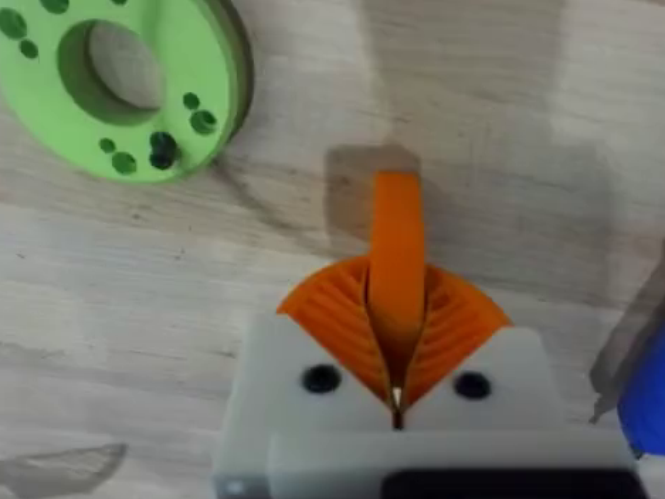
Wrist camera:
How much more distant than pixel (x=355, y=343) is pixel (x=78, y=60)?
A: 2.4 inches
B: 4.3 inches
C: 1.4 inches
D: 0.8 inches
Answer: C
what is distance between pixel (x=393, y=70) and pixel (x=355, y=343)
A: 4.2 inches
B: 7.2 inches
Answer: A
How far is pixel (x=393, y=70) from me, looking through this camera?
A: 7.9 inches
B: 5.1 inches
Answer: A
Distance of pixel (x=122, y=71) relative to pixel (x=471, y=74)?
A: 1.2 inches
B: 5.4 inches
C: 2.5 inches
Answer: B
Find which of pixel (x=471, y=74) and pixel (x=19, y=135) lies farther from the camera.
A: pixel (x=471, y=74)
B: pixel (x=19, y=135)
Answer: B
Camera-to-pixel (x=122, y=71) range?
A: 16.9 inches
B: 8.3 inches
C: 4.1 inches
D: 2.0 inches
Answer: B
